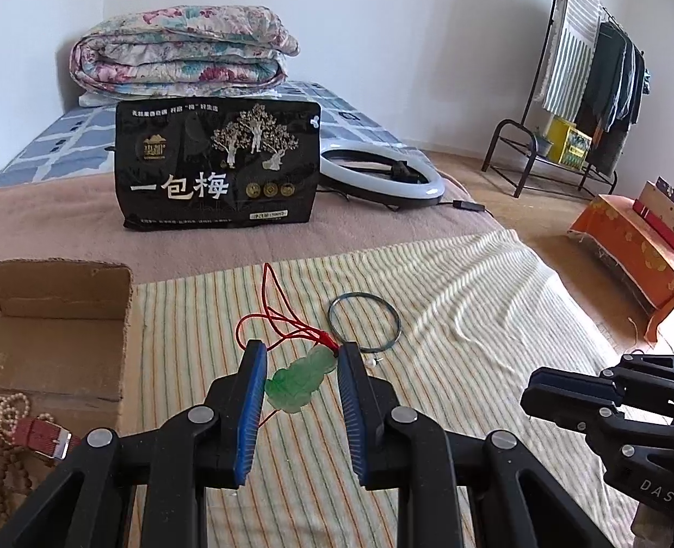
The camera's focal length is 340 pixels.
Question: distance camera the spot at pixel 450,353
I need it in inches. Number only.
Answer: 11.8

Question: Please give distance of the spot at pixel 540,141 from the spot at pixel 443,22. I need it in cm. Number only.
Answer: 89.3

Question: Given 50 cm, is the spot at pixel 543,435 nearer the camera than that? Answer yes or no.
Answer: Yes

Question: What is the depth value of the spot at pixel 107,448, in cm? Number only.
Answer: 5.8

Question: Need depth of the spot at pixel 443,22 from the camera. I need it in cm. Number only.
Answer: 139.8

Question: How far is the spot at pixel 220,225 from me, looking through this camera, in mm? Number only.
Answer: 379

